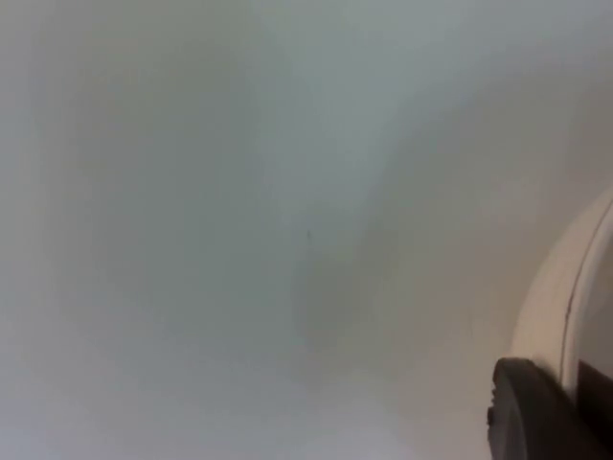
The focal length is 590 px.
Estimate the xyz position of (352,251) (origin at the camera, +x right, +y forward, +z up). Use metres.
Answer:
(0.013, 0.172, -0.003)

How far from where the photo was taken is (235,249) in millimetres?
167

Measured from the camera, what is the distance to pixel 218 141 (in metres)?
0.168

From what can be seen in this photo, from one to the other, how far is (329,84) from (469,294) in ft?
0.245

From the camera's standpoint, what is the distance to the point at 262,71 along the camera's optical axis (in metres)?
0.171

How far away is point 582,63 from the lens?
0.184 m

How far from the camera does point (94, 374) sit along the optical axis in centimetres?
16.1

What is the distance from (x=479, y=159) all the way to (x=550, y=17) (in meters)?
0.050

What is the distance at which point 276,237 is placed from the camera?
16.9 centimetres

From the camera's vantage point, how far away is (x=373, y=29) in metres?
0.176

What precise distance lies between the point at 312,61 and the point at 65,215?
82 mm

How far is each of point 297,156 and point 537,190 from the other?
74 mm

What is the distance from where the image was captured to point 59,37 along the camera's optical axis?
0.164 meters

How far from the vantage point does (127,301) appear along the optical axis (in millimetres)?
163

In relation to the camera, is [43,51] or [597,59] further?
[597,59]

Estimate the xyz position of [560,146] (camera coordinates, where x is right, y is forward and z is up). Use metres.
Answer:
(0.077, 0.181, 0.029)

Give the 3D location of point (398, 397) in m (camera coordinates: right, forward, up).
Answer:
(0.026, 0.171, -0.045)

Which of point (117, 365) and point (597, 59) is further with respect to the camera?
point (597, 59)

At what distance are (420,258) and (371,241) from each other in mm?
16

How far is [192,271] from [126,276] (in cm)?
1.8
